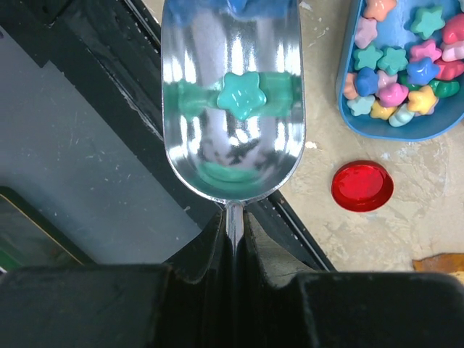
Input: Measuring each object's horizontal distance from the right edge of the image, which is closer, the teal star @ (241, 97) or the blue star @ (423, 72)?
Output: the blue star
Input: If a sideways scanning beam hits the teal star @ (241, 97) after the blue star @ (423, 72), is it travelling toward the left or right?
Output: left
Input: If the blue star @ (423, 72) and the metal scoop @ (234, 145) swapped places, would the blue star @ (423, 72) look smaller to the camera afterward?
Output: no
